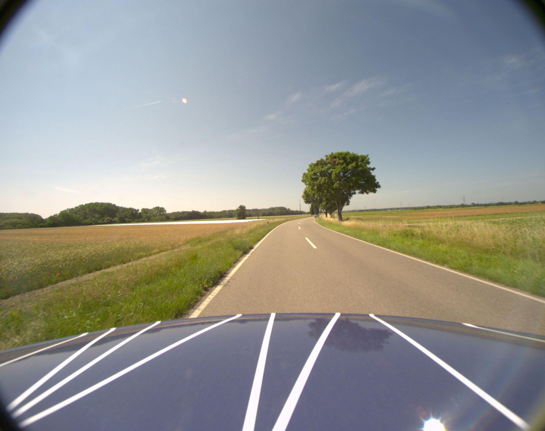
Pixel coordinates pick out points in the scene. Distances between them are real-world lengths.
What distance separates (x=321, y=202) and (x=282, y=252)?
161 feet

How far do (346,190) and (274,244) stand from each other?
20.5m

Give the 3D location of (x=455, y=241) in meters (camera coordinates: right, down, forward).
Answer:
(6.62, 0.88, 6.96)

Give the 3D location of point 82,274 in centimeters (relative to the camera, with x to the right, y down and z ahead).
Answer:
(-823, 246, 824)

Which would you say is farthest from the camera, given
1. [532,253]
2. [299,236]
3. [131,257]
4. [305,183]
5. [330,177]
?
[305,183]

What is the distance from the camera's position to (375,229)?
13899 millimetres

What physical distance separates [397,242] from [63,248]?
2228cm

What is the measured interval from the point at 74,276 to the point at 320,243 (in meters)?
11.3

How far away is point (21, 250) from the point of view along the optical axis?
44.6 ft

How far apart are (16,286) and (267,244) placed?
30.6ft

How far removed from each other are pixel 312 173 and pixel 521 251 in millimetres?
22527

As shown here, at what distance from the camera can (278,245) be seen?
1028 cm

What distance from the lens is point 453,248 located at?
7012mm

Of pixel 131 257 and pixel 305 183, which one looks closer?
pixel 131 257

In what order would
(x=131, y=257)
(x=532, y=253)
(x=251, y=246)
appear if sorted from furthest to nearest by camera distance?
(x=131, y=257), (x=251, y=246), (x=532, y=253)

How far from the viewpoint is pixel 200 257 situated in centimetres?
888

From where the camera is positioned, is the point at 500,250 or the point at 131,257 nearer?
the point at 500,250

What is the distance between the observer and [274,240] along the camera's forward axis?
12.5m

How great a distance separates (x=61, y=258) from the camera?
9.31 meters

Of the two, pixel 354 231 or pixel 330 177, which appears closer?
pixel 354 231

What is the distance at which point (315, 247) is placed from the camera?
9.60 meters

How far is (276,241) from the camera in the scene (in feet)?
39.7

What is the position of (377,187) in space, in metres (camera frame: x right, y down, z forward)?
(13.78, -3.95, 25.35)
